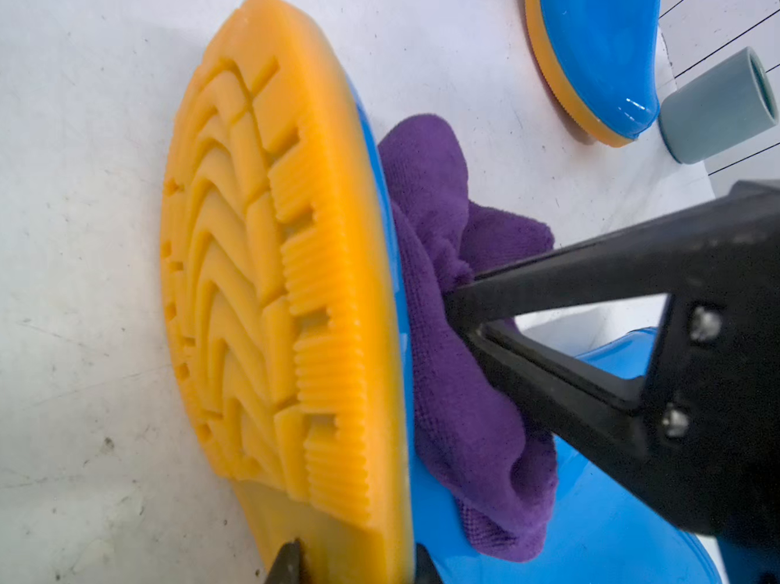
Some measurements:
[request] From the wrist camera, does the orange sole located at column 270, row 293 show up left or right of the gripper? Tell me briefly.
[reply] Left for the orange sole located at column 270, row 293.
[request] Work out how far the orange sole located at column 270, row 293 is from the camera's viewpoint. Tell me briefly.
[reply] Roughly 71 mm from the viewpoint.
